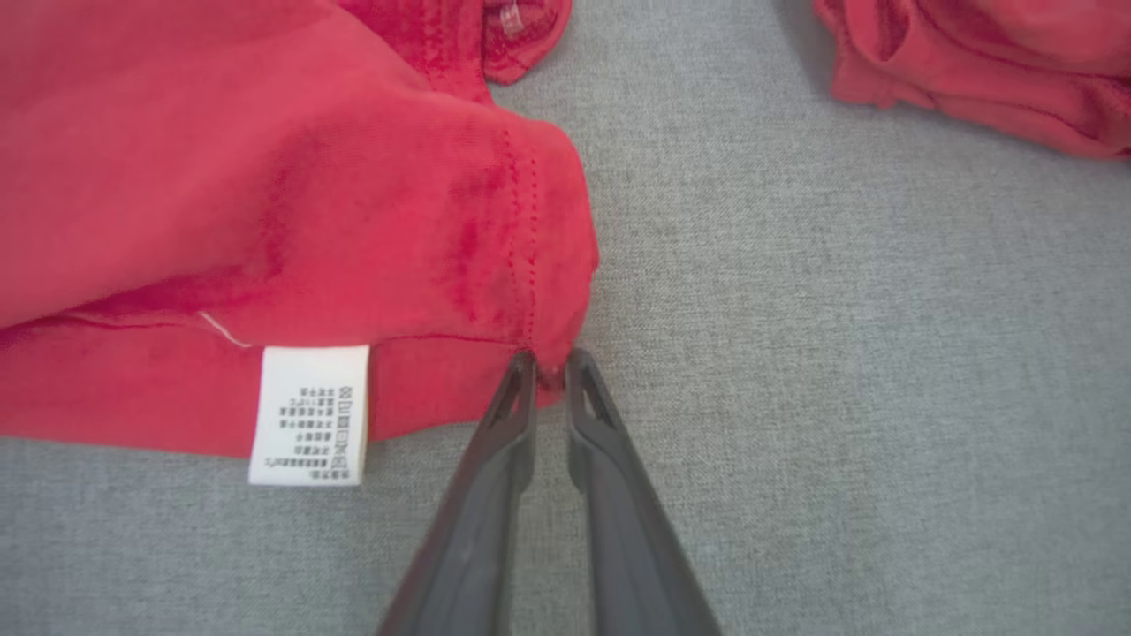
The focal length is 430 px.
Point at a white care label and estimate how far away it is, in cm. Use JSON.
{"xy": [309, 413], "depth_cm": 10.1}
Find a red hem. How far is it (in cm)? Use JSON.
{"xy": [538, 264], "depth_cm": 10.1}
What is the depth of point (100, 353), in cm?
10.8
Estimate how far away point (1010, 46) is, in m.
0.114
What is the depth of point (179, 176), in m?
0.094
